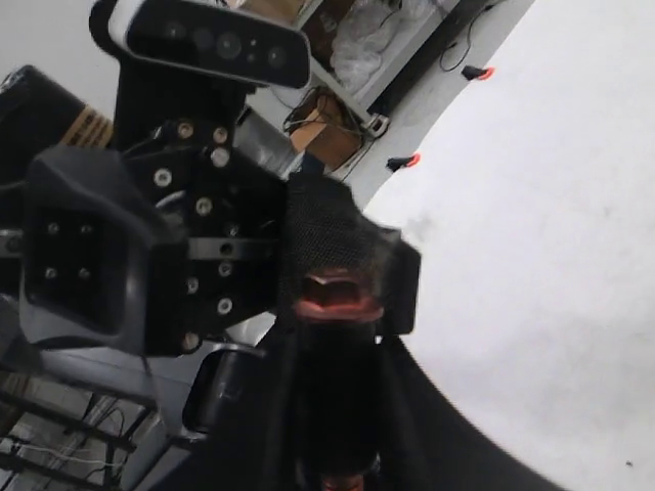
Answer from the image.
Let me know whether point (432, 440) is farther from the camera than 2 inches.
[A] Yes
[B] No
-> [A] Yes
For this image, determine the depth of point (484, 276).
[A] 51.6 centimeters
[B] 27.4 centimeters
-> [A] 51.6 centimeters
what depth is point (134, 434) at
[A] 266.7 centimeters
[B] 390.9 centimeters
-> [A] 266.7 centimeters
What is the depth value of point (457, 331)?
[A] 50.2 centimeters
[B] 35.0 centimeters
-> [A] 50.2 centimeters
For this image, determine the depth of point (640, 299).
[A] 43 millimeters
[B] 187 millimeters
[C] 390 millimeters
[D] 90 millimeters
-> [C] 390 millimeters
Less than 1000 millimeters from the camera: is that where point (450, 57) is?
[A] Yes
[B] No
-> [B] No
